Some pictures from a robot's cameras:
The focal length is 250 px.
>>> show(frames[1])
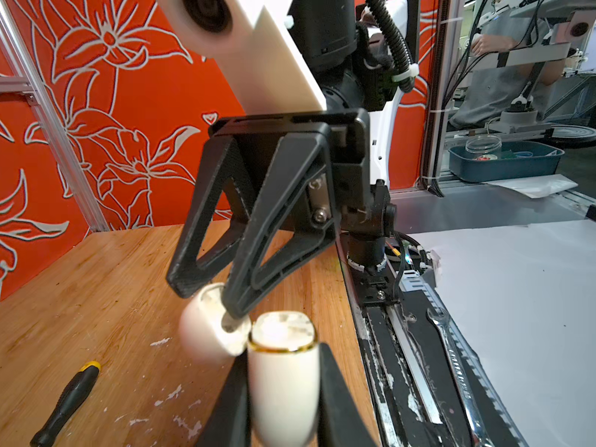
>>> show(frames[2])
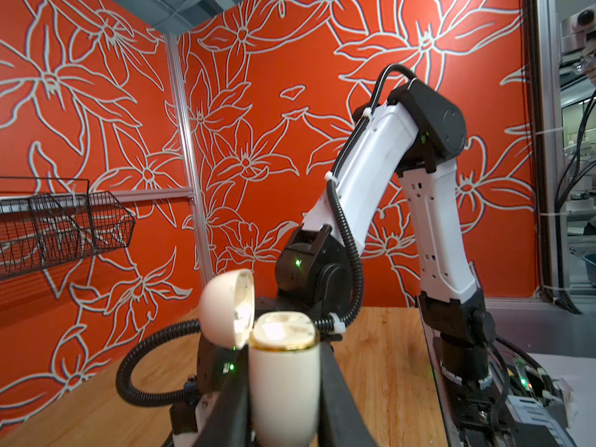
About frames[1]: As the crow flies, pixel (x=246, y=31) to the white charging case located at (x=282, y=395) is 118 millimeters.
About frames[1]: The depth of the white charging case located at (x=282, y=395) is 67 millimeters.
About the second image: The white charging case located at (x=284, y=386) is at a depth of 67 millimeters.
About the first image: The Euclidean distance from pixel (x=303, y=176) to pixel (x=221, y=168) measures 46 millimeters.
